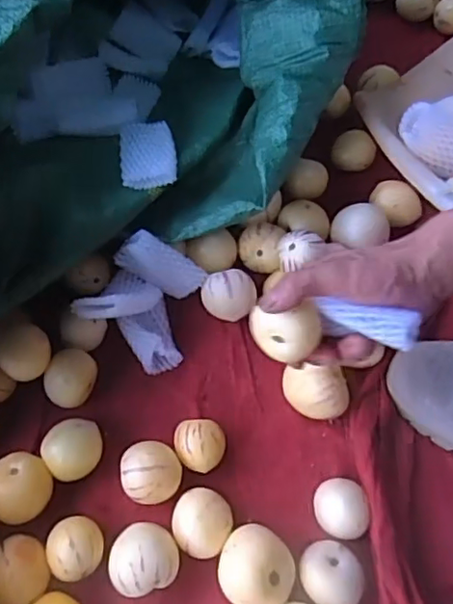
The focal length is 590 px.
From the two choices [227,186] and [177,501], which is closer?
[177,501]

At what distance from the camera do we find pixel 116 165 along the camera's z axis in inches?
22.18

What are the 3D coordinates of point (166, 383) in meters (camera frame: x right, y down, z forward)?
(-0.059, 0.075, 0.577)

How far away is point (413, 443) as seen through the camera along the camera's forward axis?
563 millimetres

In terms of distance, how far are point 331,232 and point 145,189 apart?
0.20m

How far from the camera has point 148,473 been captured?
0.50m

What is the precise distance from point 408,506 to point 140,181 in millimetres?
359

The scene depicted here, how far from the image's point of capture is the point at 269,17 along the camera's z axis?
1.866ft

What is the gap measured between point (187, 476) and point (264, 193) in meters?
0.26

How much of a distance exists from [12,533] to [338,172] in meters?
0.50

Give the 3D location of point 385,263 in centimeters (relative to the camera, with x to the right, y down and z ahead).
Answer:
(11.0, -2.9, 42.9)

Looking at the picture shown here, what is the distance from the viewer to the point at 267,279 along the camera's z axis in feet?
2.03

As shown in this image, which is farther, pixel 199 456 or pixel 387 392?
pixel 387 392

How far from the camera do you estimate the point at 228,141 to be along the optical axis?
24.66 inches

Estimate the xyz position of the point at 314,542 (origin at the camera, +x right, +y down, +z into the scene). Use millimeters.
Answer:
(67, 187, 513)

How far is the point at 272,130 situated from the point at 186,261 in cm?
15.0

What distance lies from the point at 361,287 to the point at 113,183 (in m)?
0.26

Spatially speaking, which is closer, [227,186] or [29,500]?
[29,500]

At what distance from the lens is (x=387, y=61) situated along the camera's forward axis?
726 millimetres

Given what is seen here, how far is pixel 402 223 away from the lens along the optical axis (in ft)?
2.09

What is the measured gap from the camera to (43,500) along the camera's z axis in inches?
19.79
